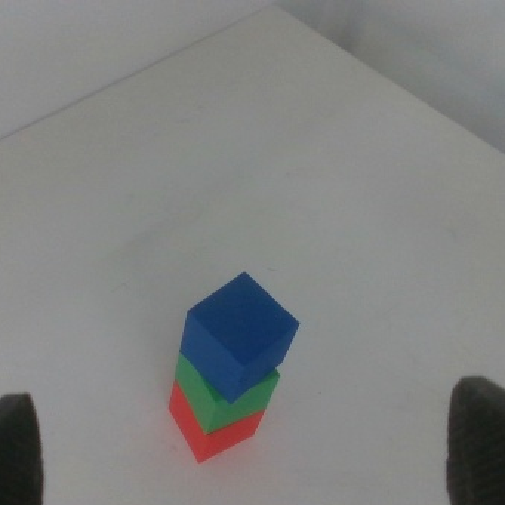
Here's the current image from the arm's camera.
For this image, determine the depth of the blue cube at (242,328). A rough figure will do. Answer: I'd estimate 40 cm.
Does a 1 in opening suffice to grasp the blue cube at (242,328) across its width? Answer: no
